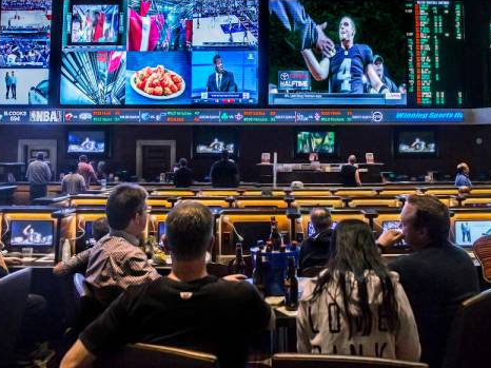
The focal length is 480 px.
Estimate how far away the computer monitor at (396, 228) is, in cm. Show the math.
Opposite edges: (393, 220), (393, 244)
Physical size ≈ 24.4 cm
Size in pixels = 244 - 220 = 24 px
Depth = focal length * physical size / size in pixels = 480 * 24.4 / 24 = 488.0 cm
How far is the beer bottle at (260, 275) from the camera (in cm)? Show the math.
Opposite edges: (260, 249), (259, 291)
Physical size ≈ 26.0 cm
Size in pixels = sqrt((260 - 259)^2 + (291 - 249)^2) = 42 px
Depth = focal length * physical size / size in pixels = 480 * 26.0 / 42 = 297.1 cm
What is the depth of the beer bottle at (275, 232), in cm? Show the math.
Opposite edges: (275, 217), (275, 250)
Physical size ≈ 26.5 cm
Size in pixels = 250 - 217 = 33 px
Depth = focal length * physical size / size in pixels = 480 * 26.5 / 33 = 385.5 cm
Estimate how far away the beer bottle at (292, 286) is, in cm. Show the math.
Opposite edges: (291, 258), (291, 308)
Physical size ≈ 29.4 cm
Size in pixels = 308 - 258 = 50 px
Depth = focal length * physical size / size in pixels = 480 * 29.4 / 50 = 282.2 cm
